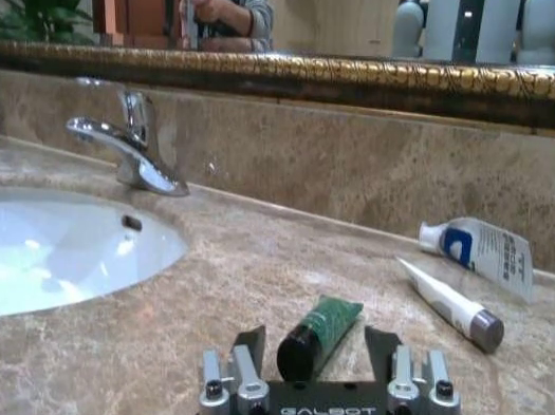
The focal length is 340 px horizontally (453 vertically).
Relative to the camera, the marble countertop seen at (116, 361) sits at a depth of 8.5 in.
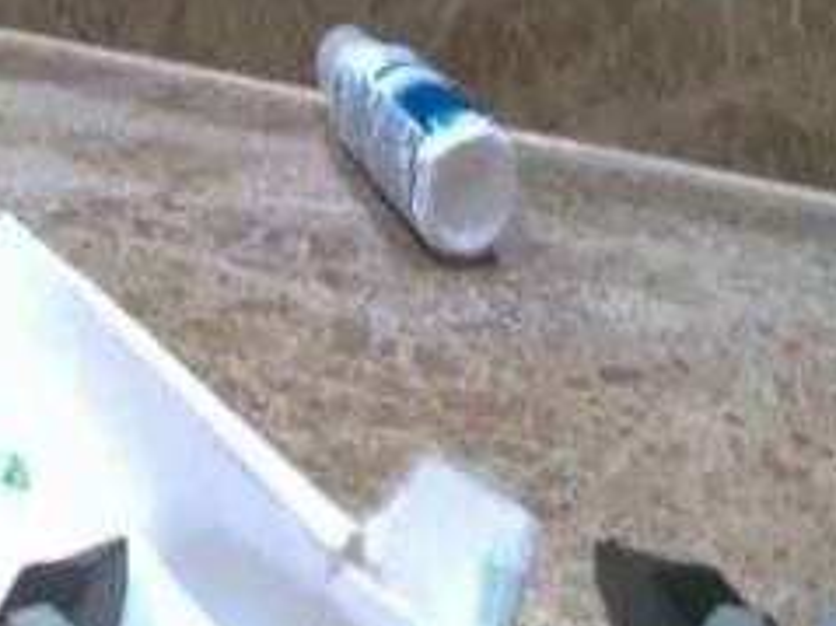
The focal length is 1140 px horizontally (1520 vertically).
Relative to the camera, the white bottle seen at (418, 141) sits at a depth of 15.0 in.
